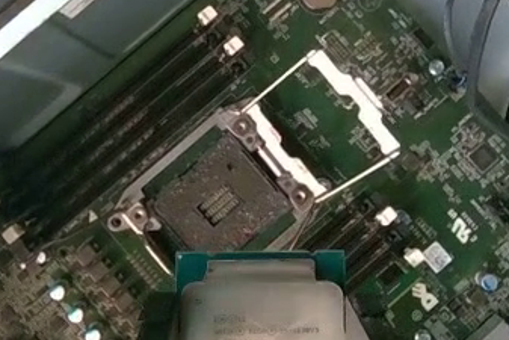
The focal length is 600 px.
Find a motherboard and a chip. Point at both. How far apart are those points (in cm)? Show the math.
Motherboard: at (289, 117), depth ≈ 31.8 cm
Chip: at (222, 201), depth ≈ 31.2 cm
Difference in the image plane ≈ 5.6 cm
Depth difference = 31.8 - 31.2 = 0.6 cm
Straight-line distance = sqrt(difference in the image plane^2 + depth difference^2) = sqrt(5.6^2 + 0.6^2) = 5.6 cm
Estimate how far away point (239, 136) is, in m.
0.313
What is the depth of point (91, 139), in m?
0.318
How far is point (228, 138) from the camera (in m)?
0.313
